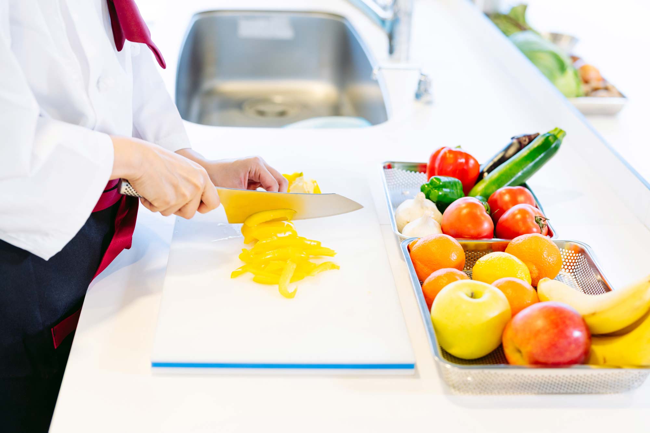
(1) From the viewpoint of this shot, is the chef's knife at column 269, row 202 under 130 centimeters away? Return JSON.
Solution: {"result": true}
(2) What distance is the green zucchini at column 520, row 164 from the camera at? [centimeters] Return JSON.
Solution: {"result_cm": 112.0}
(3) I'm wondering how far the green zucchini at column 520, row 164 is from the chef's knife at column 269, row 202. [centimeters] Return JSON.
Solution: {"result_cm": 33.7}
